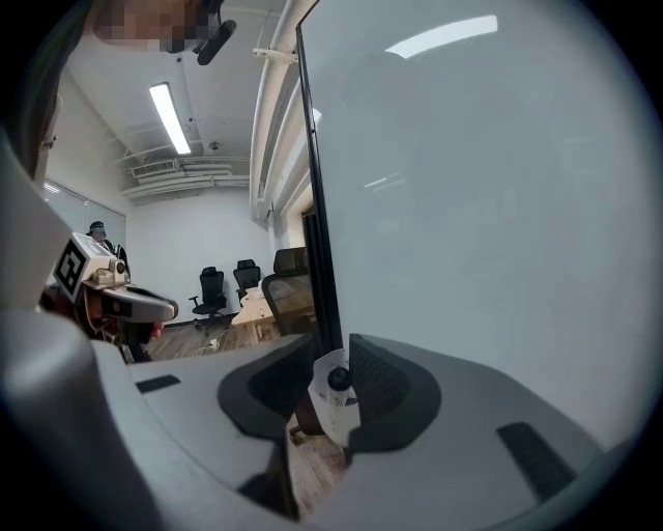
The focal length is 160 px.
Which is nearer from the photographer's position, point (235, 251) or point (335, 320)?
point (335, 320)

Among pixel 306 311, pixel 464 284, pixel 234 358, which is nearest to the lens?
pixel 234 358

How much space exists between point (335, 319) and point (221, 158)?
129.51 inches

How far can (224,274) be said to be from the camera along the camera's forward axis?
264.9 cm

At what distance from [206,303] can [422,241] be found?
336.6cm

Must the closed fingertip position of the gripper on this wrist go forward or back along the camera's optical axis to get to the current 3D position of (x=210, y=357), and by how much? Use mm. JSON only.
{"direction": "back", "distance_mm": 57}

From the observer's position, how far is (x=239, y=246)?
2802 millimetres

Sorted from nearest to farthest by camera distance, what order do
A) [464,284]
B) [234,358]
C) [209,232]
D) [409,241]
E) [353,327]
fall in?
[234,358]
[464,284]
[409,241]
[353,327]
[209,232]

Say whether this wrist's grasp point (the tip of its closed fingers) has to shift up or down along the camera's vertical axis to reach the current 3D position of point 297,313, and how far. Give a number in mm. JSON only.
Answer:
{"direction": "down", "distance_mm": 291}

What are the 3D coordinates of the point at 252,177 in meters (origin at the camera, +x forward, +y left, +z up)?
(1.509, 0.884, 0.916)

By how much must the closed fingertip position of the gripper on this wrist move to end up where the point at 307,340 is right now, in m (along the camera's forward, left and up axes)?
(-0.013, 0.009, 0.001)

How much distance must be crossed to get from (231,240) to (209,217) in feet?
2.087

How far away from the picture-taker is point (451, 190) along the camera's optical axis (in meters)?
0.079

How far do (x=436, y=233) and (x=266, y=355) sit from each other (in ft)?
0.400

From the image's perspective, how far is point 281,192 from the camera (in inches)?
77.27

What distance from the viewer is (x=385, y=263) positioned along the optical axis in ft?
0.421

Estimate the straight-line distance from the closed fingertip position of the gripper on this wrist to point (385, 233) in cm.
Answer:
9.3

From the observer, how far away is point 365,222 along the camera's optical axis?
0.139 meters

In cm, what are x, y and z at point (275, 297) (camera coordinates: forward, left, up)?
(90.9, 34.7, -22.3)

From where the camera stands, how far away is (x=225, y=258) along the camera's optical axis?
2666mm

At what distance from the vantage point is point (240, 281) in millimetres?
2582

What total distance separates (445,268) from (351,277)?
0.308ft

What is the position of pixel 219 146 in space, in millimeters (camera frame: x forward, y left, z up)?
(1841, 1802, 1816)

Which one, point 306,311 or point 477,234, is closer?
point 477,234

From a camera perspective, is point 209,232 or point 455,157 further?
point 209,232

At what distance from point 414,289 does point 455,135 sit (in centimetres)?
11.1

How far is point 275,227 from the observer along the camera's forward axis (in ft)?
9.609
